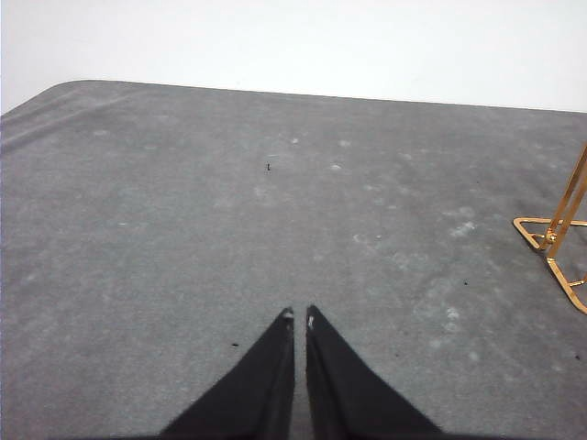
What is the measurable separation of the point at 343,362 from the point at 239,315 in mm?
200

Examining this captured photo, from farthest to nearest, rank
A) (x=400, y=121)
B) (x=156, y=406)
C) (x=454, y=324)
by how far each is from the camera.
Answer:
(x=400, y=121), (x=454, y=324), (x=156, y=406)

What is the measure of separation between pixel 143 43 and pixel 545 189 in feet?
1.979

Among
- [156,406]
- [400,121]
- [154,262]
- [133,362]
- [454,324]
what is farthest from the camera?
[400,121]

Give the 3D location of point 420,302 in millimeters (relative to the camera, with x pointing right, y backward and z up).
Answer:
(87, -303, -59)

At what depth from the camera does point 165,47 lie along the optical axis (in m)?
0.660

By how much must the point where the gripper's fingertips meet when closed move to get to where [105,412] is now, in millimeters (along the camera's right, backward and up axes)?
(-103, -95, -70)

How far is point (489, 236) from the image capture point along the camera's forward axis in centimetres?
38.0

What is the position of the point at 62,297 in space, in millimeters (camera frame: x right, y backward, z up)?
(-160, -283, -52)

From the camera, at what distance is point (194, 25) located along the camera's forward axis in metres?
0.642

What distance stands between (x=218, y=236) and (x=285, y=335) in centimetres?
25.7

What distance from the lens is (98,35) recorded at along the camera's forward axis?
649 mm

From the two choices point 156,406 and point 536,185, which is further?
point 536,185

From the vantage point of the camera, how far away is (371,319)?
0.284 meters

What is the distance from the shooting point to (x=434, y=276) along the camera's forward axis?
0.328 m

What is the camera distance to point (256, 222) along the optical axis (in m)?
0.374

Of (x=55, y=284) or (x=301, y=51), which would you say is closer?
(x=55, y=284)

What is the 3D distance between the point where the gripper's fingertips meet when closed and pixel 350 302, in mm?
180

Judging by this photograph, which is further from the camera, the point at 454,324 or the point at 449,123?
the point at 449,123

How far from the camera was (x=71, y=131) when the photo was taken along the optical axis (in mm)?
510

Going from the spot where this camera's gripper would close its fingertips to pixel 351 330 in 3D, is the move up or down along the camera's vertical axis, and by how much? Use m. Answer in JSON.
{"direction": "down", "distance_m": 0.043}

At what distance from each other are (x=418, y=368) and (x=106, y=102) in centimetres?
56.2

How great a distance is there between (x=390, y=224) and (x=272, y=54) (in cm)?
41.0

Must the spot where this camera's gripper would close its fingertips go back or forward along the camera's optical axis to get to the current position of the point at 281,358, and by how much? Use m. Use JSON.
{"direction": "back", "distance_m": 0.031}

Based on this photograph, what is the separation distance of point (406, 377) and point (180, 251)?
0.192 metres

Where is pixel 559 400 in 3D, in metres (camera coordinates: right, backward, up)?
(0.151, -0.242, -0.105)

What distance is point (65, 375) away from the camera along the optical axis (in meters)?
0.235
